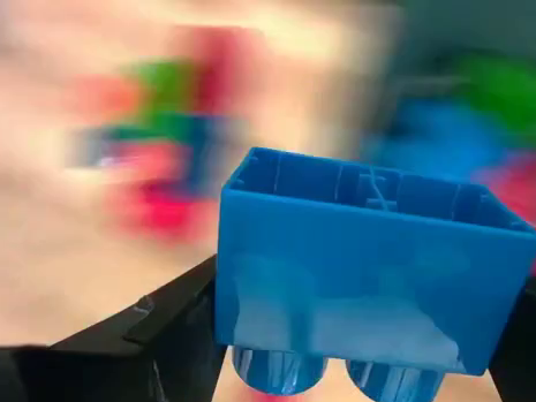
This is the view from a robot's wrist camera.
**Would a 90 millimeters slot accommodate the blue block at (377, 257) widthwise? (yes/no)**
yes

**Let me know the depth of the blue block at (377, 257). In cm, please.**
about 7.7 centimeters

